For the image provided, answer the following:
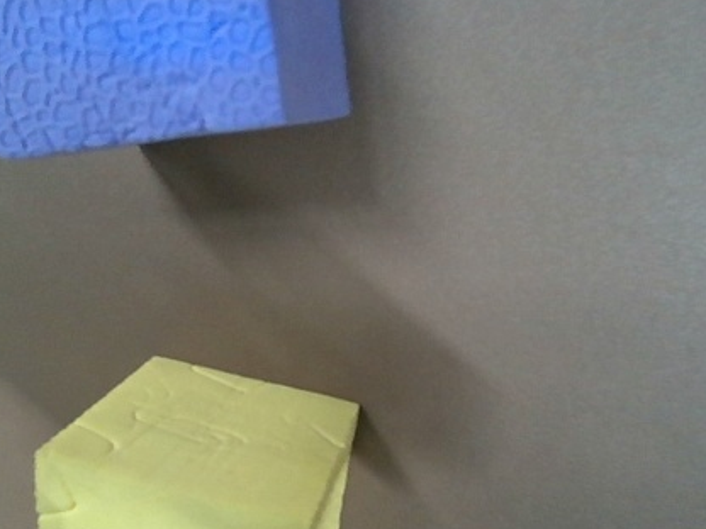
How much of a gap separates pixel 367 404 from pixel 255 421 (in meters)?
0.035

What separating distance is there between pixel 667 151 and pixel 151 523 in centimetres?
14.2

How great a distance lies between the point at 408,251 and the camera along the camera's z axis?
173 millimetres

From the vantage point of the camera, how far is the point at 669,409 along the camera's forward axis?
17.1 centimetres

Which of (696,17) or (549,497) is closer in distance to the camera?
(696,17)

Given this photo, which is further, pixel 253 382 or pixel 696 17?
pixel 253 382

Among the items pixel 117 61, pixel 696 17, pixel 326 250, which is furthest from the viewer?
pixel 326 250

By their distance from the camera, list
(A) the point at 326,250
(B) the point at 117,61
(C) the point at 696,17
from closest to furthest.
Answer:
(B) the point at 117,61, (C) the point at 696,17, (A) the point at 326,250

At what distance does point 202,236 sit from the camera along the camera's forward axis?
181 millimetres

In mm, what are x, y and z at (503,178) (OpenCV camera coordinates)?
(36, -20, 165)

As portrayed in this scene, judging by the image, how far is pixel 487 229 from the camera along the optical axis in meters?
0.168

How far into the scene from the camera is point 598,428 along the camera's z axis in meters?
0.175

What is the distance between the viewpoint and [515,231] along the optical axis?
16.7cm

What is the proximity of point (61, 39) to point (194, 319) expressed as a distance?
0.305 ft

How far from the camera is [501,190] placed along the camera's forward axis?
16.5cm

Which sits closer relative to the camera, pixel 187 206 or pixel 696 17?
pixel 696 17

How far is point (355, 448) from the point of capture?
0.188 meters

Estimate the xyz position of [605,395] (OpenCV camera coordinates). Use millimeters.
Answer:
(65, 34, 173)

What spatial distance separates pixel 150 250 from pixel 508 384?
0.346 feet

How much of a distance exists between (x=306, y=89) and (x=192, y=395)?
0.292 ft

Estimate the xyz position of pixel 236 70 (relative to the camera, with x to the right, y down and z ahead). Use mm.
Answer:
(-19, -31, 108)

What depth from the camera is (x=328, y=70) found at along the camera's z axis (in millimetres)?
146

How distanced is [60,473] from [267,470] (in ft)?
0.148
